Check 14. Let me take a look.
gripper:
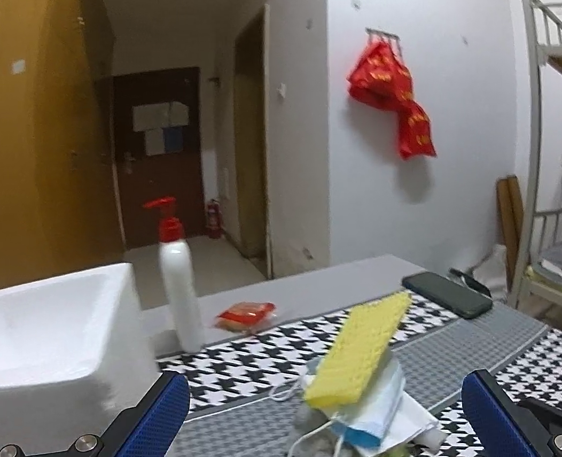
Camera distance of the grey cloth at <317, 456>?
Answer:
0.200 meters
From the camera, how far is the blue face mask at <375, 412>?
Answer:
0.207 meters
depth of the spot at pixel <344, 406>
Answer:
0.210 meters
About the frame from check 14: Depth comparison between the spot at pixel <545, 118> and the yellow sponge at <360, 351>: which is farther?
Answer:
The spot at pixel <545, 118>
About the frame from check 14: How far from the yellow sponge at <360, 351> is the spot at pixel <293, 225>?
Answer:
1.693 meters
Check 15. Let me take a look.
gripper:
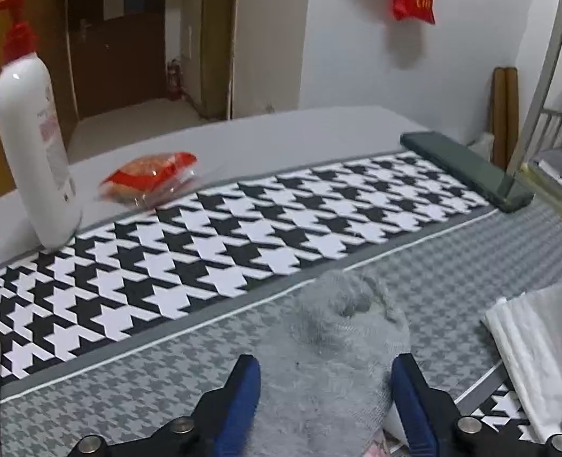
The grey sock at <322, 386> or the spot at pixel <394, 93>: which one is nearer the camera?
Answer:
The grey sock at <322, 386>
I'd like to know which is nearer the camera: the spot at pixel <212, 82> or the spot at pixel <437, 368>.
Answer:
The spot at pixel <437, 368>
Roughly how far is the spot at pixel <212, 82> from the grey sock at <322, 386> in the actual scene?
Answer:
2.757 meters
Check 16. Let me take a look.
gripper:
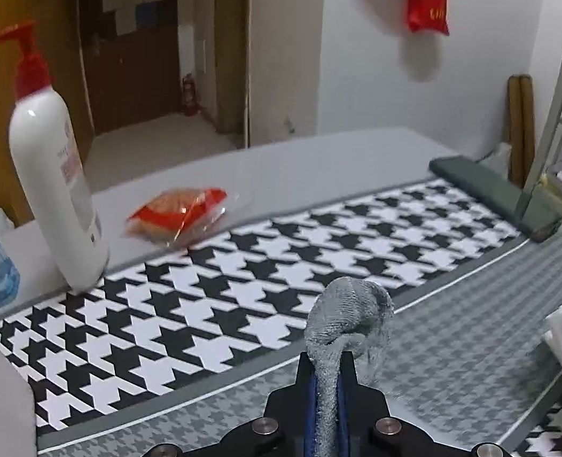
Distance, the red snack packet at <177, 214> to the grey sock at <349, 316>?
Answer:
0.182 meters
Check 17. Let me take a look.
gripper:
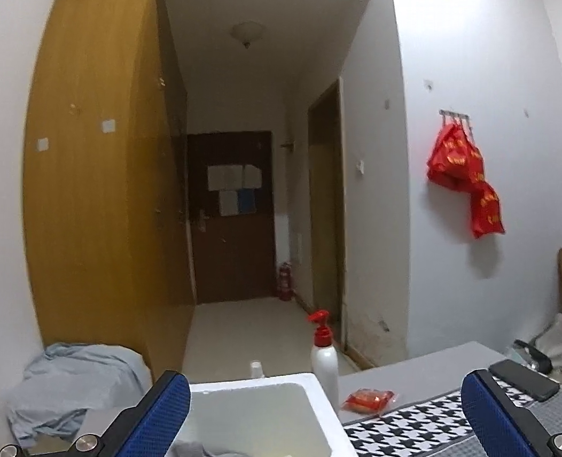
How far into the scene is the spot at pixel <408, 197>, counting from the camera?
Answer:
1.475 meters
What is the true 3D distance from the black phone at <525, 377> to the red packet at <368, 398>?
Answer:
0.345 meters
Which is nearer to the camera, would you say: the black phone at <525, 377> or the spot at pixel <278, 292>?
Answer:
The black phone at <525, 377>
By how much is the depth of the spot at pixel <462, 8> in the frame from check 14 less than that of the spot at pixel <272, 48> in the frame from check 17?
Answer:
1.205 meters
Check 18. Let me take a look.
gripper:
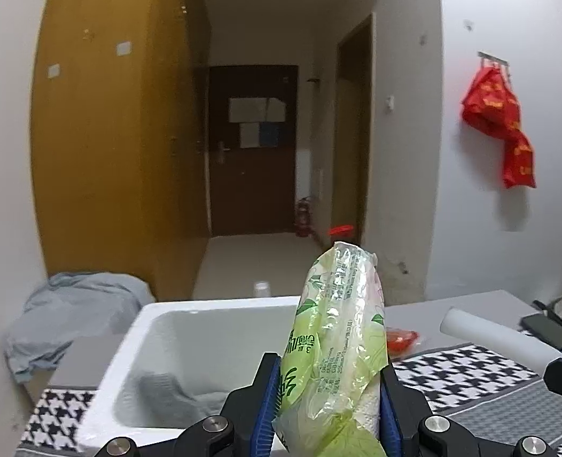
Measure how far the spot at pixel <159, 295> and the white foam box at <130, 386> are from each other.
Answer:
1.408 meters
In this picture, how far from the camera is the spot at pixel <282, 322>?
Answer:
0.286 meters
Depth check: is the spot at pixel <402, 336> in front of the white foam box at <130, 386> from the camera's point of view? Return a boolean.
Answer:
False
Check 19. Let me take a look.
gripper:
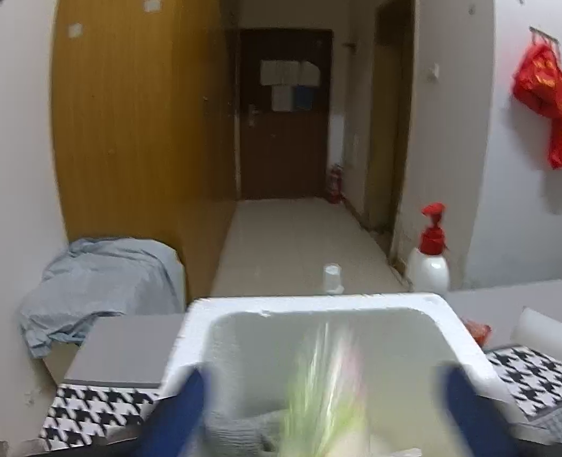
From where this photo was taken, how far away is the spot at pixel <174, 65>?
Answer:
1.172 meters
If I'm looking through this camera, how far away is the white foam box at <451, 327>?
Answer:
0.182 meters
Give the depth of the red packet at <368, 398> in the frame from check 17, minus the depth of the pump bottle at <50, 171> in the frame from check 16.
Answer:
0.330 meters
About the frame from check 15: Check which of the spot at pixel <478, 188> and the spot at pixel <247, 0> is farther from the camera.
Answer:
The spot at pixel <247, 0>
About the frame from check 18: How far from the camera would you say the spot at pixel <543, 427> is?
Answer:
0.250 meters
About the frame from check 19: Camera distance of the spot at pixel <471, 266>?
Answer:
1.347 meters
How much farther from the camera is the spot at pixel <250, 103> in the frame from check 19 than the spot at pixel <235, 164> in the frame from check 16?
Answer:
3.199 meters
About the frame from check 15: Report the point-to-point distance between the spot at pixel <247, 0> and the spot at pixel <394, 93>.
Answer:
0.931 meters
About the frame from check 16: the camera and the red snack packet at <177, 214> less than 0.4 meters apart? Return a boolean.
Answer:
True
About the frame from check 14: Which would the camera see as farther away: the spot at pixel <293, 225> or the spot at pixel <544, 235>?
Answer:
The spot at pixel <293, 225>
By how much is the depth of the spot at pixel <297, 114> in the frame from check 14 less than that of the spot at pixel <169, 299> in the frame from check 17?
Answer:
0.511 meters
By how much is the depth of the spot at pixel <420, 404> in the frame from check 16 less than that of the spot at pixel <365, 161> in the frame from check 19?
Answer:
2.729 meters
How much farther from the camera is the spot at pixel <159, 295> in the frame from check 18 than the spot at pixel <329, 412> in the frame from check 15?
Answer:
1.395 meters
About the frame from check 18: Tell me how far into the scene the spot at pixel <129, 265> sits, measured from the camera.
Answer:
1.381 meters
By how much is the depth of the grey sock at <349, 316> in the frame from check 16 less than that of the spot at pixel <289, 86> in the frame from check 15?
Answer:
1.184 meters
